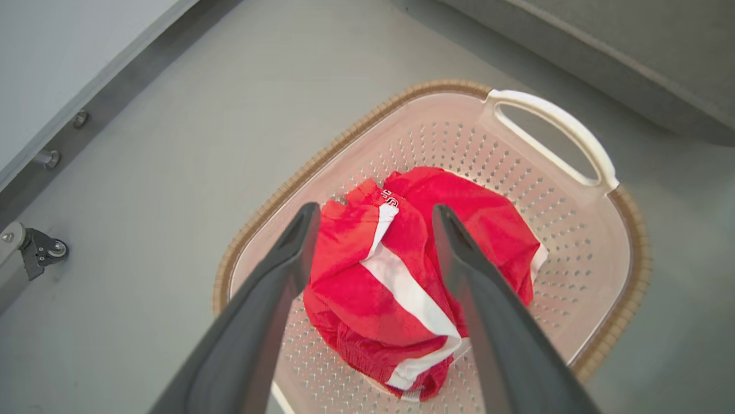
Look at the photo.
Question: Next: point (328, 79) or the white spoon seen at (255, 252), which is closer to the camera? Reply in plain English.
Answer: I can't find the white spoon in this picture.

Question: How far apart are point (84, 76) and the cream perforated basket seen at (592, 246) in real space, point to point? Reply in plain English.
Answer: Point (84, 76) and the cream perforated basket seen at (592, 246) are 71.1 centimeters apart.

